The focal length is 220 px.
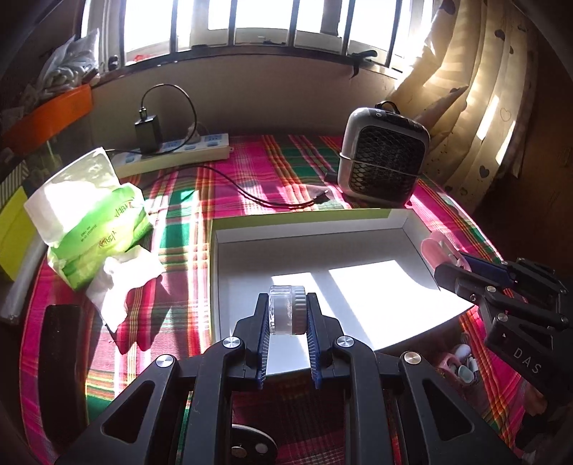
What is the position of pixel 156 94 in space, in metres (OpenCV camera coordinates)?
(-0.306, -0.353, 0.367)

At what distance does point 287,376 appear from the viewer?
0.481ft

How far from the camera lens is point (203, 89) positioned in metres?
0.397

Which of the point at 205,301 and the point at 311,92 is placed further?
the point at 311,92

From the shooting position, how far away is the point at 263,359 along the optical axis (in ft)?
0.248

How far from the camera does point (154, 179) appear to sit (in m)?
0.316

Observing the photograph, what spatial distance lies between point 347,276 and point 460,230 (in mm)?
258

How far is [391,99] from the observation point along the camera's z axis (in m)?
0.419

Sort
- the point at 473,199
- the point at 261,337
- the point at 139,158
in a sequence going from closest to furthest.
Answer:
the point at 261,337 → the point at 139,158 → the point at 473,199

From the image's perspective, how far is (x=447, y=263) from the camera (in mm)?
125

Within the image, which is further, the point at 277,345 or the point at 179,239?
the point at 179,239

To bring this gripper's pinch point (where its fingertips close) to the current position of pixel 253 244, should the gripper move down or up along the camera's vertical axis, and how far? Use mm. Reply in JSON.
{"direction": "up", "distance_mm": 33}

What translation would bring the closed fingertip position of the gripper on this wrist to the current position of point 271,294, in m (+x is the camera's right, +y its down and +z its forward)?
(-0.007, -0.010, -0.025)

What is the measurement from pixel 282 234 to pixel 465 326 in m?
0.242

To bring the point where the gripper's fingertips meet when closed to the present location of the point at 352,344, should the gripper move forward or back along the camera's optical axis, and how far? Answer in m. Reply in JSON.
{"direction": "back", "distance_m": 0.055}

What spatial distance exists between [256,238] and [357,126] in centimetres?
18.3

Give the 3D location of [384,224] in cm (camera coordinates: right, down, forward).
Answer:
(12.5, -2.4, 26.0)

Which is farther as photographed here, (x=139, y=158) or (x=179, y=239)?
(x=139, y=158)

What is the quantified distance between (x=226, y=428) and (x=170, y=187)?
1.093 ft

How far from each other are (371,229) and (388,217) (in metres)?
0.027

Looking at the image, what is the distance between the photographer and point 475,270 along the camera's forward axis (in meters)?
0.122

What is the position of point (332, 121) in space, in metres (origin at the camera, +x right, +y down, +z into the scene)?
(0.125, -0.327, 0.518)

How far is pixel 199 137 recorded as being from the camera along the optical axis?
36.7 centimetres

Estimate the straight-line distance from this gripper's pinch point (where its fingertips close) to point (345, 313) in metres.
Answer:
0.083

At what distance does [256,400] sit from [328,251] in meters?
0.164

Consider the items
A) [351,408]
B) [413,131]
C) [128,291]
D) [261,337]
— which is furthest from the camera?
[413,131]

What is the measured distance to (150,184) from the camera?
12.09 inches
